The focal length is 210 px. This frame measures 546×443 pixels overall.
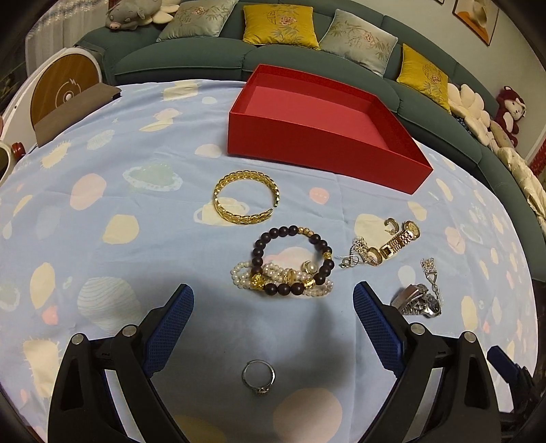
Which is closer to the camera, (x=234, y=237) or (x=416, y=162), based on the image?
(x=234, y=237)

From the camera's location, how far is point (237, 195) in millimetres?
182

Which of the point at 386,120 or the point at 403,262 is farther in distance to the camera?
the point at 386,120

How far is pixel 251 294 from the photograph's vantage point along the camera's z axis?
137 millimetres

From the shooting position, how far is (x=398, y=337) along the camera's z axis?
64mm

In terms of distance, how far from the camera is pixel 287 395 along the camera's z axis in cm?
10.2

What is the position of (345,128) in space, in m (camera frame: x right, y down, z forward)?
(0.114, -0.160, 0.297)

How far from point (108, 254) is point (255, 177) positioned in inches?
5.82

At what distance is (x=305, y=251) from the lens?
0.16m

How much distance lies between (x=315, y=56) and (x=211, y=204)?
0.97 metres

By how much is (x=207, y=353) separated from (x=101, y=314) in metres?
0.08

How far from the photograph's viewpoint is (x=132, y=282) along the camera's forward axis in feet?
0.39

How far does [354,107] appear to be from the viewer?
356mm

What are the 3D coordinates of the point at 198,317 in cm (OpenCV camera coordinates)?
(-4.9, 5.7, 12.1)

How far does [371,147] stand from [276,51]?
870mm

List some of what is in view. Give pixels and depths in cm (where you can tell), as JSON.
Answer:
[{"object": "gold bangle", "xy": [246, 201]}, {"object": "empty red box", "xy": [321, 126]}, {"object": "silver watch", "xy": [418, 302], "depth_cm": 14.4}, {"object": "gold watch", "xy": [399, 240], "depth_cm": 18.4}, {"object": "silver ring", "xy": [258, 377]}, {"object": "pearl bracelet", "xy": [290, 266]}]

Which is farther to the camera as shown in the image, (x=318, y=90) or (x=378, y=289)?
(x=318, y=90)

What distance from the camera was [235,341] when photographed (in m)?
0.12
